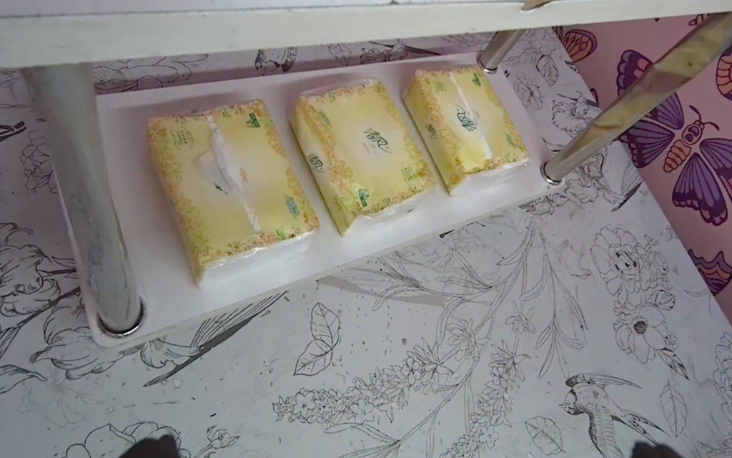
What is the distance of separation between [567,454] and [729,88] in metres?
0.510

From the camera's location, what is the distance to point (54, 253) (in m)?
0.421

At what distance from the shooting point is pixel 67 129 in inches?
6.32

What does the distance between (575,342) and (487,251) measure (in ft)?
0.455

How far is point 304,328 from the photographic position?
18.02 inches

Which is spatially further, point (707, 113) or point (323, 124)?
point (707, 113)

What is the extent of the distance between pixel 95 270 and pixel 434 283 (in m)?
0.329

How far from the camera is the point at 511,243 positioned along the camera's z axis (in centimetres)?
56.7

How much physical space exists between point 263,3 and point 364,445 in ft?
1.243

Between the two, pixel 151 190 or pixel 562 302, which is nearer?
pixel 151 190

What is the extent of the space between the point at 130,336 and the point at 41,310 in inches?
3.97

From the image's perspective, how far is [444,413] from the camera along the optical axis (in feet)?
1.519

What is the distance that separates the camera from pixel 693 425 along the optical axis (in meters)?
0.546

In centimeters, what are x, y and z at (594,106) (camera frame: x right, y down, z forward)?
(36.9, -18.5, 73.5)

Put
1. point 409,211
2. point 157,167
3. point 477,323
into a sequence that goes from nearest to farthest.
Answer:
point 157,167 → point 409,211 → point 477,323

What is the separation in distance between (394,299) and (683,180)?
51.8cm

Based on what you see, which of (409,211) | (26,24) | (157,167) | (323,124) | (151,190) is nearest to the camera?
(26,24)

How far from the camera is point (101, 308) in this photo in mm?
327

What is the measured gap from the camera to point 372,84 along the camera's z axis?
1.522ft

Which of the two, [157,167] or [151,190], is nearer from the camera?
[157,167]

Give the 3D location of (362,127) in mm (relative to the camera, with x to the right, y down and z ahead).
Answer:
(-2, -89, 441)

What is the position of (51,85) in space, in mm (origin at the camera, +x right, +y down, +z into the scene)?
(-88, -39, 142)

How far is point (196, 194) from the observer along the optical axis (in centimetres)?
35.8
